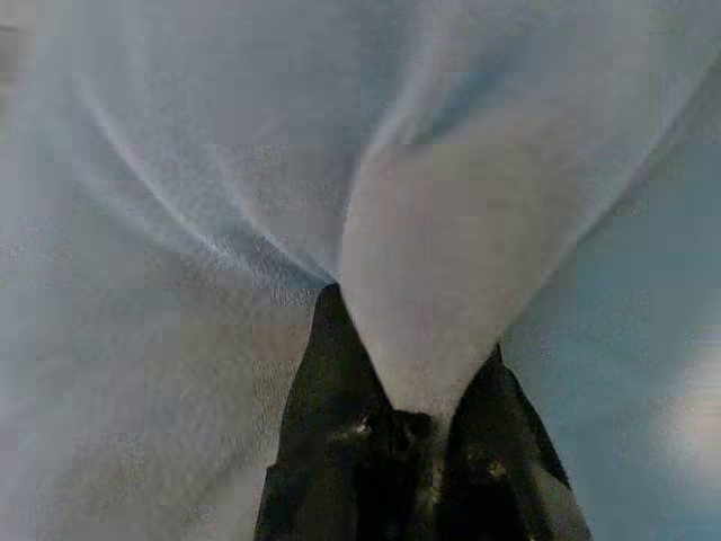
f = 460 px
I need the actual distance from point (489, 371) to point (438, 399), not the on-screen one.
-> 0.008 meters
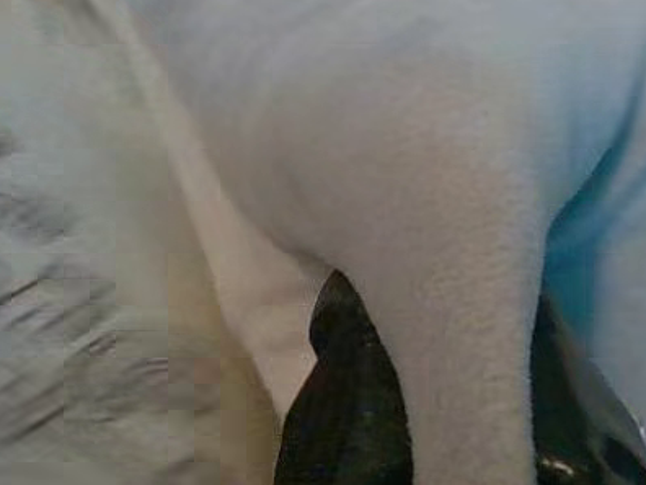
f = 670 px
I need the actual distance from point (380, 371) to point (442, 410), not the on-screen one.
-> 0.007 meters
